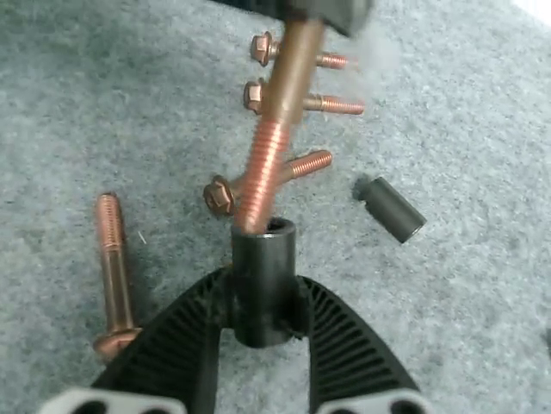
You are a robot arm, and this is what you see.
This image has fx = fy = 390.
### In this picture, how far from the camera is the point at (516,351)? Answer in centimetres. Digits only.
18.8

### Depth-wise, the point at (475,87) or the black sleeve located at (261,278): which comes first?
black sleeve located at (261,278)

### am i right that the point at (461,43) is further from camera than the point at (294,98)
Yep.

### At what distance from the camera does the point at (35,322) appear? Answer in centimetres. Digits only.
15.1

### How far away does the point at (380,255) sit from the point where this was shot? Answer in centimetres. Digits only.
19.7

